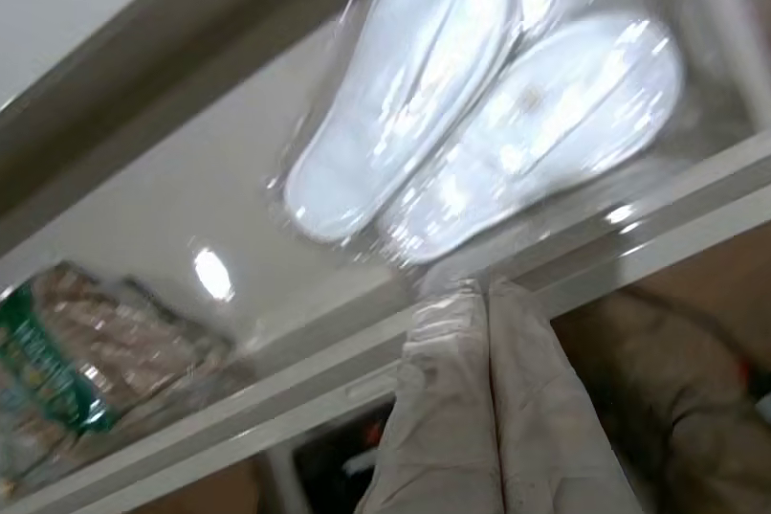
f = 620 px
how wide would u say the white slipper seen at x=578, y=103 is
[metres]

Roughly 0.099 m.

